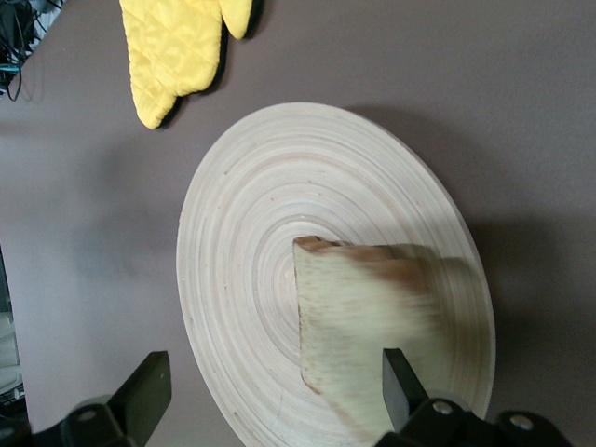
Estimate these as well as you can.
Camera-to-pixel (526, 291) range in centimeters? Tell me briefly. It's 21.0cm away.
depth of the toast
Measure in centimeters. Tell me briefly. 23.3cm from the camera.
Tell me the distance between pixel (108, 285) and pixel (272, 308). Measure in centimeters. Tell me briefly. ~42.3cm
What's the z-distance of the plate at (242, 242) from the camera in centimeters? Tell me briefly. Maybe 34.3cm.
